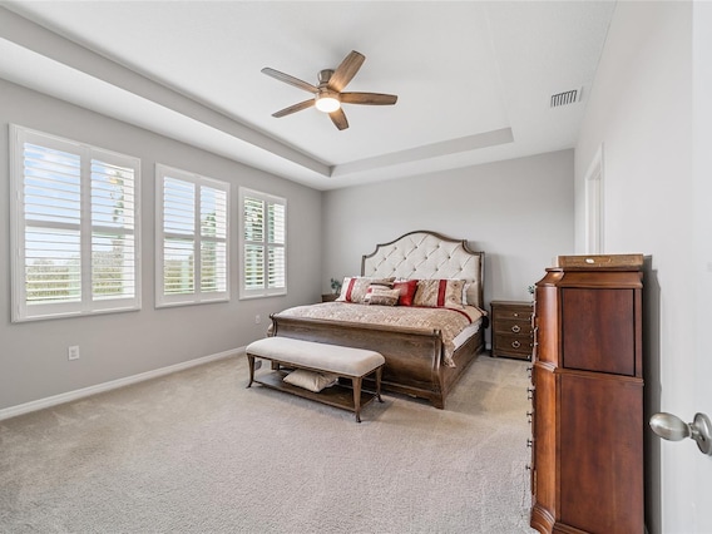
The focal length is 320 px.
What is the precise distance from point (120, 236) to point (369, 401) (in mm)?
2943

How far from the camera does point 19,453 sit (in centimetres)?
205

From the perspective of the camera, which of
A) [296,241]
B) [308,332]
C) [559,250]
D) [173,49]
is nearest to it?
[173,49]

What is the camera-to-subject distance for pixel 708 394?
535 mm

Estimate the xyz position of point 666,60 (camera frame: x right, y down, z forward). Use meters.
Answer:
(1.17, -0.78, 1.24)

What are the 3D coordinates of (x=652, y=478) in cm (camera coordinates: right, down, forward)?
(119, 85, 132)

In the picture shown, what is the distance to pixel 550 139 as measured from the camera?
12.6 ft

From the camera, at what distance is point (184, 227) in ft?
12.7

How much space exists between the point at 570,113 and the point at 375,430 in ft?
11.2

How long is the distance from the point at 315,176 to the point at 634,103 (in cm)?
414

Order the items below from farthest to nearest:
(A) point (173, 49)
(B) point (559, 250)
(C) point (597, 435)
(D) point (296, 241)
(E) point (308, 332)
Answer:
(D) point (296, 241), (B) point (559, 250), (E) point (308, 332), (A) point (173, 49), (C) point (597, 435)

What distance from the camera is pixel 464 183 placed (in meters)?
4.85

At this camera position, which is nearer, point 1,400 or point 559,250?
point 1,400

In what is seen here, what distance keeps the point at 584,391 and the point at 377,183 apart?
15.4 feet

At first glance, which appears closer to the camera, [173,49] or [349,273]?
[173,49]

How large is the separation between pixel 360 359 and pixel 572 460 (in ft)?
5.08

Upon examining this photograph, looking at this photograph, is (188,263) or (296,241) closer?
(188,263)

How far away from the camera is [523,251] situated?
447 centimetres

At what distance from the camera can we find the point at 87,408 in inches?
107

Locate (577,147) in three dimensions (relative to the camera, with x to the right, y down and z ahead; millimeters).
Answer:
(2598, -1408, 3860)

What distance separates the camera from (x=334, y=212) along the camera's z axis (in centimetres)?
604

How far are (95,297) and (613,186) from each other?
4.29 meters

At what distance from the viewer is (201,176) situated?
403 cm
